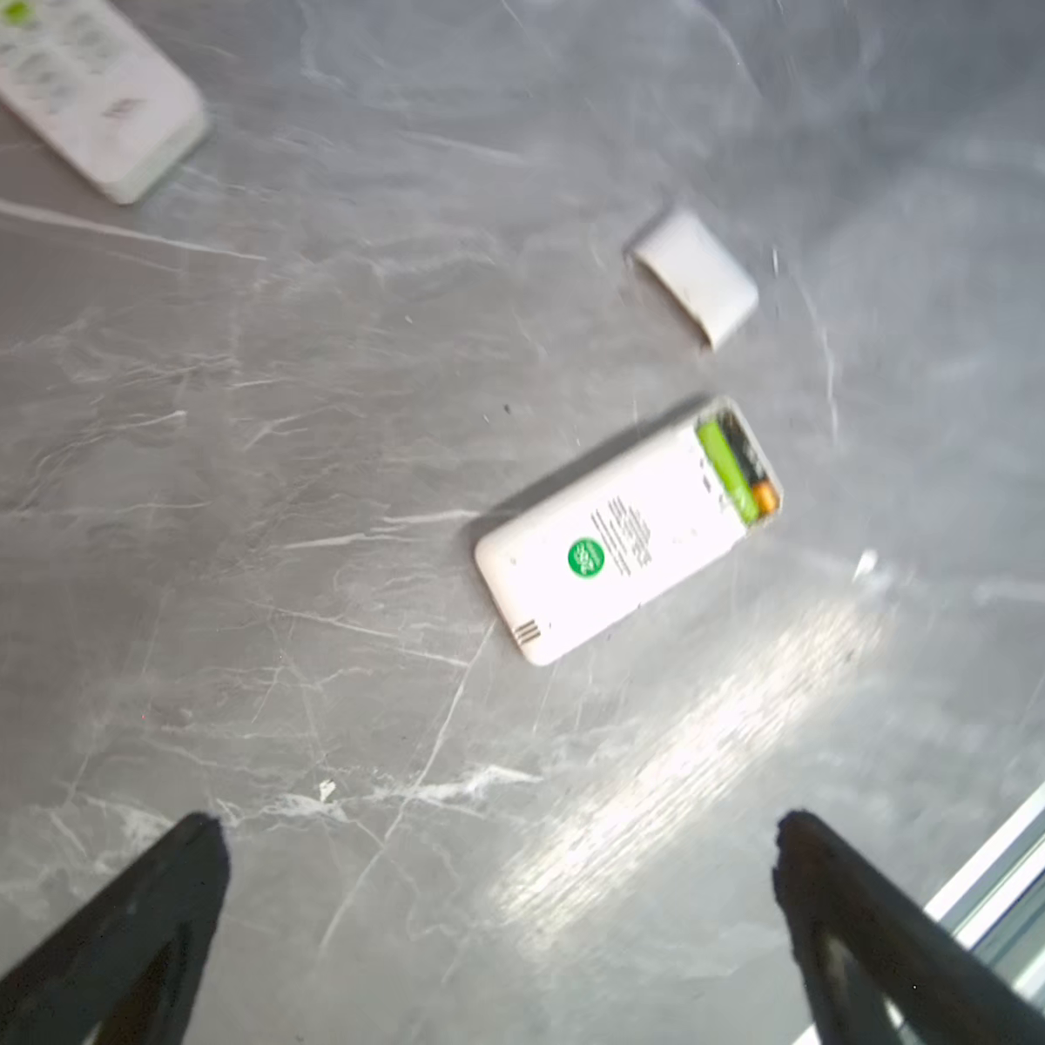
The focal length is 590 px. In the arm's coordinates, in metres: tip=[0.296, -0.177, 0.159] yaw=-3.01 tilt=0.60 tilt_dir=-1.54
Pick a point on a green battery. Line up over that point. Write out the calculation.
Green battery: at (711, 437)
Going straight down, the gripper lands at: (470, 695)
Offset right in the image ≈ 0.100 m
Offset up in the image ≈ 0.099 m
Image right, in the arm's axes = (cos(yaw), sin(yaw)) = (cos(-3.01), sin(-3.01)) = (-0.991, -0.131)
Image up, in the arm's axes = (-sin(yaw), cos(yaw)) = (0.131, -0.991)
Move = offset right × image right + offset up × image up = 0.100 × (-0.991, -0.131) + 0.099 × (0.131, -0.991) = (-0.086, -0.111) m
Goal = tip + move = (0.296, -0.177) + (-0.086, -0.111) = (0.210, -0.288) m
Distance to move = √((-0.086)² + (-0.111)²) = 0.140 m
Lined up before moving (within 0.02 m)? 0.140 ≥ 0.02, so no
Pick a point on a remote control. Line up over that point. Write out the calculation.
Remote control: at (62, 56)
Going straight down, the gripper lands at: (470, 695)
Offset right in the image ≈ -0.163 m
Offset up in the image ≈ 0.236 m
Image right, in the arm's axes = (cos(yaw), sin(yaw)) = (cos(-3.01), sin(-3.01)) = (-0.991, -0.131)
Image up, in the arm's axes = (-sin(yaw), cos(yaw)) = (0.131, -0.991)
Move = offset right × image right + offset up × image up = -0.163 × (-0.991, -0.131) + 0.236 × (0.131, -0.991) = (0.192, -0.213) m
Goal = tip + move = (0.296, -0.177) + (0.192, -0.213) = (0.488, -0.390) m
Distance to move = √(0.192² + (-0.213)²) = 0.287 m
Lined up before moving (within 0.02 m)? 0.287 ≥ 0.02, so no
